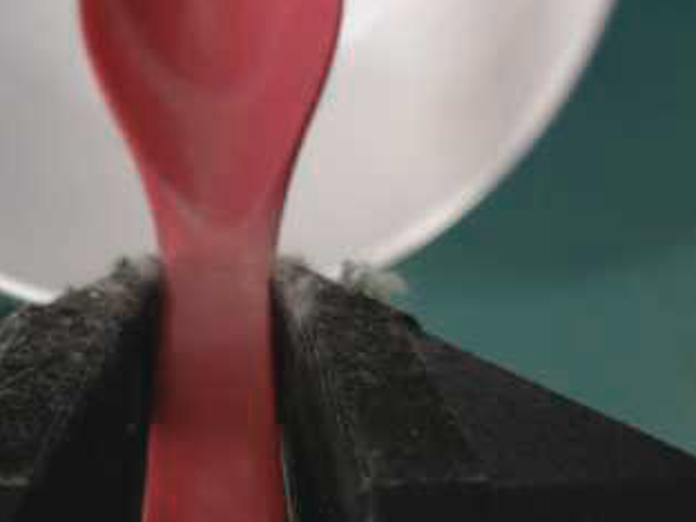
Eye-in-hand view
Estimate the real-world distance between the point at (7,108) and the point at (21,27).

2.0 centimetres.

Between the point at (494,90) and the point at (625,190), which is at greater depth?

The point at (625,190).

If I drew a straight line from the point at (625,190) to the point at (683,420), how long would it be?

4.7 centimetres.

